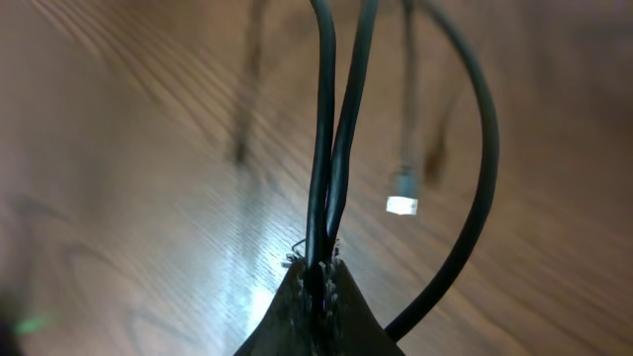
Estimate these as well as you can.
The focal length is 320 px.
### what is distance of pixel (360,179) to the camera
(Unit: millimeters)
289mm.

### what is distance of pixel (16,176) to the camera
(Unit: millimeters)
411mm.

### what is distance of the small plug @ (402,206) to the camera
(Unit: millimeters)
280mm.

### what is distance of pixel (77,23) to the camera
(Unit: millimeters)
381mm.

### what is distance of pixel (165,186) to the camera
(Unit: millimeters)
347mm.

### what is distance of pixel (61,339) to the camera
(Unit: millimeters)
390mm.

